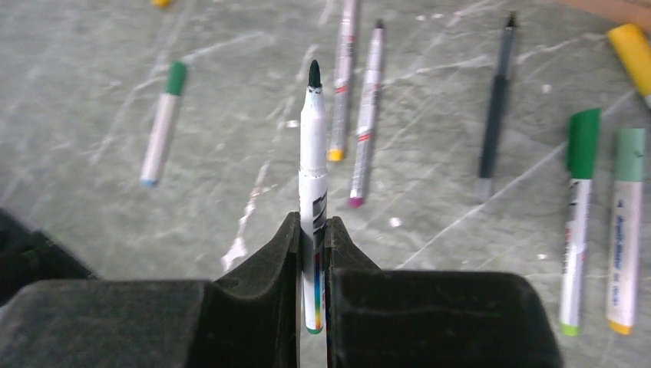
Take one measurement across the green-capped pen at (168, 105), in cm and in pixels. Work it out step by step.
Physical size ≈ 12.2 cm
Edge pixels: (149, 186), (179, 61)
Apparent size = √((179 − 149)² + (186 − 61)²) = 129 px
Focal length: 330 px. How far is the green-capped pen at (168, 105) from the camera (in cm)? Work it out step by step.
Distance = focal length × physical size ÷ apparent size = 330 × 12.2 ÷ 129 = 31.2 cm
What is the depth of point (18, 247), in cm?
39.3
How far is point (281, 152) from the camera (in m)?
0.28
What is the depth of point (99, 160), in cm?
35.5
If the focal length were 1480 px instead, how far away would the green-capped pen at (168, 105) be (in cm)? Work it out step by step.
Distance = focal length × physical size ÷ apparent size = 1480 × 12.2 ÷ 129 = 140.0 cm
